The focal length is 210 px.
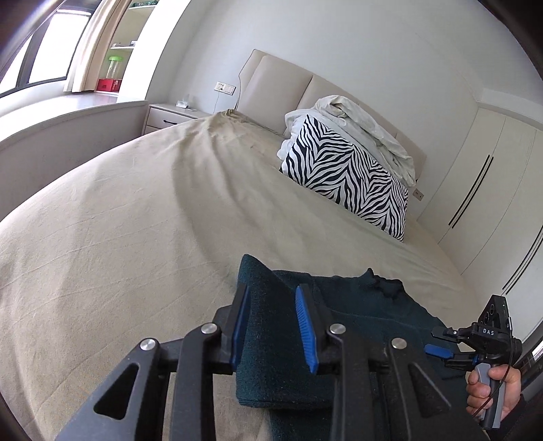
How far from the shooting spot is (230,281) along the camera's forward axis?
0.229m

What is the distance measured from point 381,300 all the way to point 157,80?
2338mm

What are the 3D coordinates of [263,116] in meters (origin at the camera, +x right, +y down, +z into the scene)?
(-0.046, -0.964, 1.557)

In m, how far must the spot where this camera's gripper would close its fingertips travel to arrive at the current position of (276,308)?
0.062

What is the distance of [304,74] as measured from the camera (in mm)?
1402

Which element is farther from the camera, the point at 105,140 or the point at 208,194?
the point at 105,140

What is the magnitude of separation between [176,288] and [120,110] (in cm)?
155.6

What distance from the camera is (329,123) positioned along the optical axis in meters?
0.801

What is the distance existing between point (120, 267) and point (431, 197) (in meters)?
2.965

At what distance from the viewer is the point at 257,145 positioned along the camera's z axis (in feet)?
3.012

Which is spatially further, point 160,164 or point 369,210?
point 369,210

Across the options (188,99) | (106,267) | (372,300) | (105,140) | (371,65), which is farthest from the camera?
(188,99)

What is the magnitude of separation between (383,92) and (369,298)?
2146 millimetres

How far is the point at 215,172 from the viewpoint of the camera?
1.440 feet

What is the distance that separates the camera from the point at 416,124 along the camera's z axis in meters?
1.606

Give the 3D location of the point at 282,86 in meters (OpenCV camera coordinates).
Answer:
(0.112, -1.209, 1.437)

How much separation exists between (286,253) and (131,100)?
1.785 m

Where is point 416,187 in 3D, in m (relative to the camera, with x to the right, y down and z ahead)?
(1.773, -0.537, 2.008)

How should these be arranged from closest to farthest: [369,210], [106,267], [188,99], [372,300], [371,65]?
[106,267]
[372,300]
[369,210]
[371,65]
[188,99]

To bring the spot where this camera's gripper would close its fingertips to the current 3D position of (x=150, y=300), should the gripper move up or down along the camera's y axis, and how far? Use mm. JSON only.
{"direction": "down", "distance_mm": 28}

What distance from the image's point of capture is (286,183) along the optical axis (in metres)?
0.610

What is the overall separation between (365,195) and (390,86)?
1.721 meters

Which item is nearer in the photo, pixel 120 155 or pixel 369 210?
pixel 120 155

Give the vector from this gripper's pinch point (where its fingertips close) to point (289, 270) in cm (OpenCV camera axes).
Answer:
(3.0, 2.1, 16.9)

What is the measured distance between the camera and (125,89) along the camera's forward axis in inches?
53.94

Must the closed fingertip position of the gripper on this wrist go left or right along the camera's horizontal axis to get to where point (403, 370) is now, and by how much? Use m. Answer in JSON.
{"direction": "right", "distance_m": 0.046}

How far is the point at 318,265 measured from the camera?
1.129 ft
